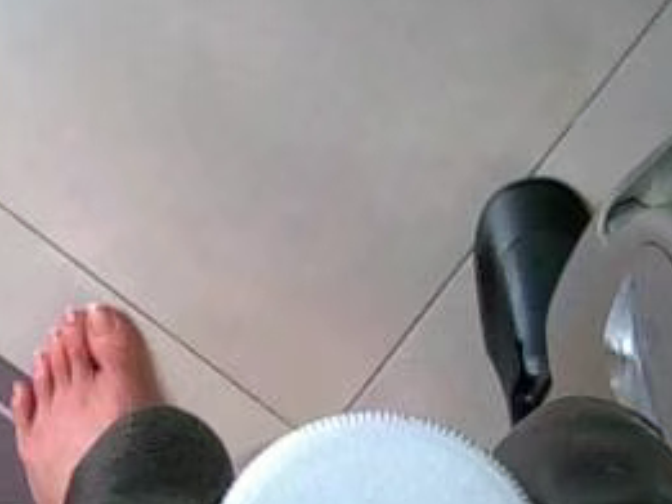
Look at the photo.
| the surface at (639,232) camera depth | 28.6 centimeters. |
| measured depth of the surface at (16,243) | 66.1 centimeters. |
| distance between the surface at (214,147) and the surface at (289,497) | 57.0 centimeters. |
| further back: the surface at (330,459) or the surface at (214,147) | The surface at (214,147). |
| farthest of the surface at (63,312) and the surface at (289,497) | The surface at (63,312). |
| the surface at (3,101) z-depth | 65.1 centimeters. |
